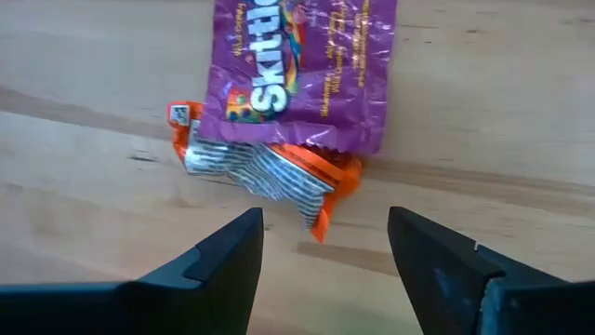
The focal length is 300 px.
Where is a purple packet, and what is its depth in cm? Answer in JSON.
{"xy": [302, 64], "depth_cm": 11.5}
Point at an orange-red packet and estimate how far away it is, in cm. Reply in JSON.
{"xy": [278, 172], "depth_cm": 11.4}
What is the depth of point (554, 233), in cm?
11.7
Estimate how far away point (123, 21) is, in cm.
13.6
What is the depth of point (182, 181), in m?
0.151
